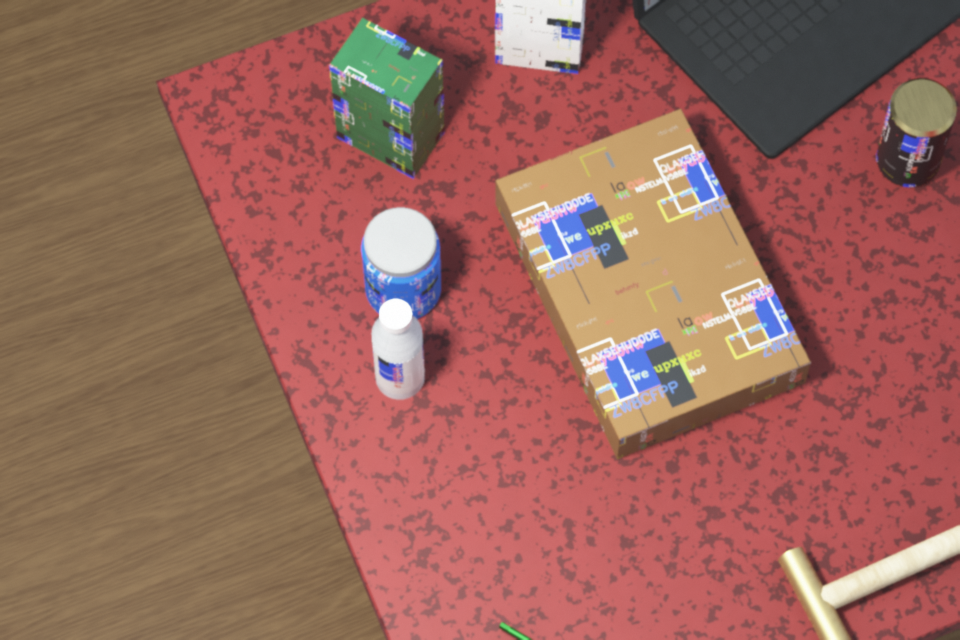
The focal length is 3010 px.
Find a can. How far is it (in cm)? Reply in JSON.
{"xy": [916, 132], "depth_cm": 297.1}
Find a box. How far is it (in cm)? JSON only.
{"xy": [650, 283], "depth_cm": 297.8}
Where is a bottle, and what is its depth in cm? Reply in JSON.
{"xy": [398, 351], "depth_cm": 288.4}
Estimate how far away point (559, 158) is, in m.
3.033
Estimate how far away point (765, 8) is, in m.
3.150
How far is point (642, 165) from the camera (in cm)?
302.9
